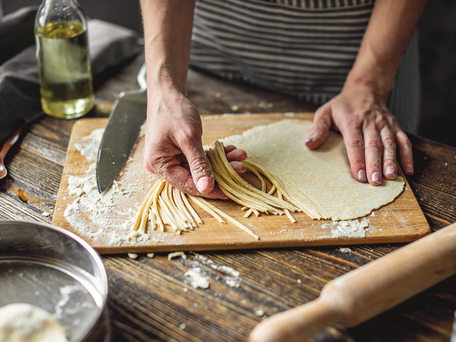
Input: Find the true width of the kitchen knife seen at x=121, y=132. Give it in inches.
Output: The breadth of the kitchen knife seen at x=121, y=132 is about 1.6 in.
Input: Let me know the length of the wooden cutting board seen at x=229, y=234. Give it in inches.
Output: The longest visible dimension of the wooden cutting board seen at x=229, y=234 is 15.6 in.
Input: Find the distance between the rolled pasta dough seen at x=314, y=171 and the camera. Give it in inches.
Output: Seen from the camera, the rolled pasta dough seen at x=314, y=171 lies at a depth of 28.9 in.
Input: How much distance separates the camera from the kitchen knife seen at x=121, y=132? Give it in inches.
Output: The distance from the camera to the kitchen knife seen at x=121, y=132 is 30.8 in.
